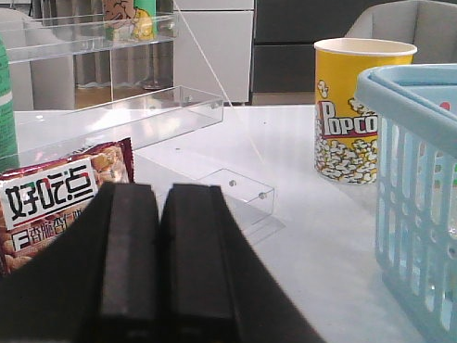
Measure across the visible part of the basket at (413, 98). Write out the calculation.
Actual span: about 20.9 cm
Edges: (406, 66), (406, 311)
Apparent span = 311 - 66 = 245 px
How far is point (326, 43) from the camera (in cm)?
61.8
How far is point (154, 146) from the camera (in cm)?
74.3
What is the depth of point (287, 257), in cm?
45.5
